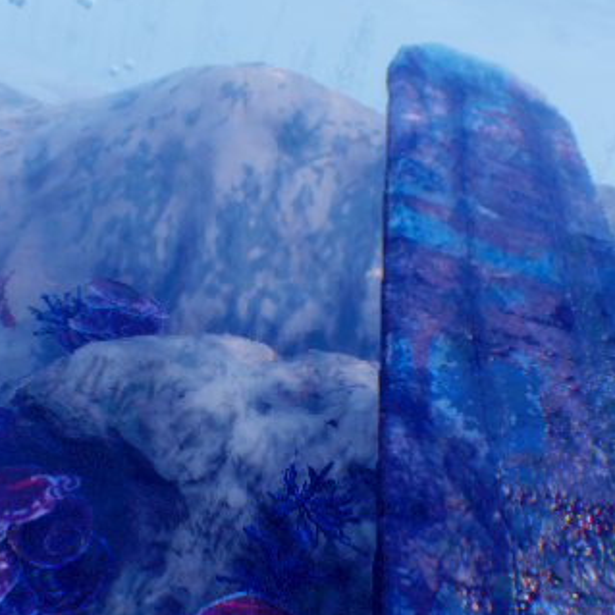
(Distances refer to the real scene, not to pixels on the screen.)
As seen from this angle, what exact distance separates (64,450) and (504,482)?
3.20 m

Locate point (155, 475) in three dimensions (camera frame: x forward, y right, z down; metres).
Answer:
(4.47, -1.16, 1.28)

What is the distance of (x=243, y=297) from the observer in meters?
6.89

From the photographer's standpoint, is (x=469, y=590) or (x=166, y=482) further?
(x=166, y=482)

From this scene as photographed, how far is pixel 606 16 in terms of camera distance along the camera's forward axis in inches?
1691

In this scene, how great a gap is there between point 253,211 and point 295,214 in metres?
0.50

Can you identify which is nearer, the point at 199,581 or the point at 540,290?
the point at 199,581

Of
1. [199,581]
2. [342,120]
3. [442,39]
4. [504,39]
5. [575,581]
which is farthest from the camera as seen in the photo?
[442,39]

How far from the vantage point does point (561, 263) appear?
196 inches

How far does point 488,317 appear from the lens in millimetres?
4452

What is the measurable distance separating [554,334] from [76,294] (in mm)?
4856

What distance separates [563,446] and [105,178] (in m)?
5.82

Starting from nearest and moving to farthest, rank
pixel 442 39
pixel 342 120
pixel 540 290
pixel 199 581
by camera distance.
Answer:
pixel 199 581 → pixel 540 290 → pixel 342 120 → pixel 442 39

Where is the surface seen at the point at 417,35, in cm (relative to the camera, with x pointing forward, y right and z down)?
(7576, 1197, -3030)

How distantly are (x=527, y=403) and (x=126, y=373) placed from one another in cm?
290

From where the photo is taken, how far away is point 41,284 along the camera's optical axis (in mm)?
6755

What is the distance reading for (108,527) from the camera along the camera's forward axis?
179 inches

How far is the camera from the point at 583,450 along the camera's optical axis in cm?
415

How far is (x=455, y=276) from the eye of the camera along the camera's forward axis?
14.8 ft

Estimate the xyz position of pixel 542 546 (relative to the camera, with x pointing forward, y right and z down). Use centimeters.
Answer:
(369, 139, 144)

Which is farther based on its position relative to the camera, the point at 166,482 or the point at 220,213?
the point at 220,213

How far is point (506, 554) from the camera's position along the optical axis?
3584 mm

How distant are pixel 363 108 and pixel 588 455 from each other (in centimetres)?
578
